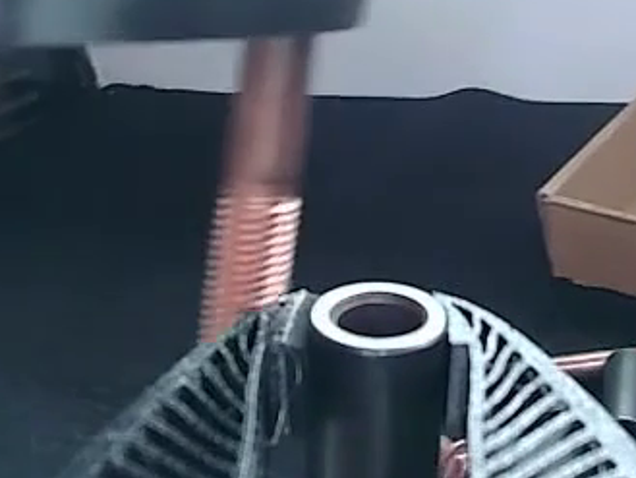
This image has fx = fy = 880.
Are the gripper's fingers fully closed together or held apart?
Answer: Held apart, partly open.
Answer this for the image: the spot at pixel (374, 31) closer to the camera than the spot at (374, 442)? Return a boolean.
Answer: false
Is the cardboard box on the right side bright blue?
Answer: No, it's brown.
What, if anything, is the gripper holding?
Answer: It is holding a black cylinder with a pale ring around its open top.
